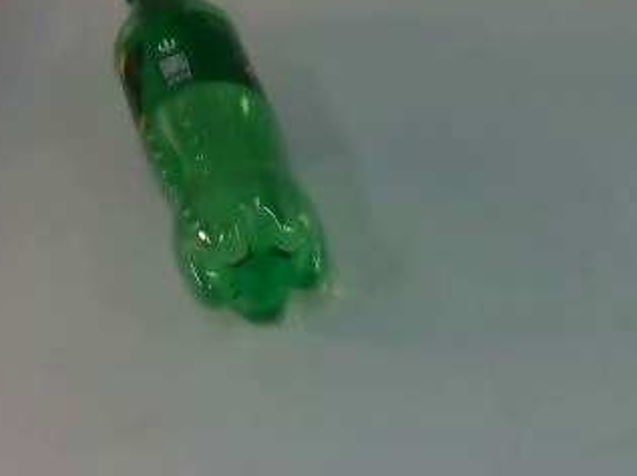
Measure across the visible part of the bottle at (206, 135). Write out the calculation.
True size ≈ 5.7 cm
Opposite edges: (150, 160), (270, 109)
Apparent size = √((270 - 150)² + (160 - 109)²) = 130 px
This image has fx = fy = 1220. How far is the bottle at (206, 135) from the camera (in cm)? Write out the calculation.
Distance from the camera = focal length × true size / apparent size = 1220 × 5.7 / 130 = 53.5 cm
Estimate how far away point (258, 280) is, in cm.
50.9
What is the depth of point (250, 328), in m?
0.527
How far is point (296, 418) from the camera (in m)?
0.496
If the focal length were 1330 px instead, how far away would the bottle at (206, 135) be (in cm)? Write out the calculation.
Distance from the camera = focal length × true size / apparent size = 1330 × 5.7 / 130 = 58.3 cm
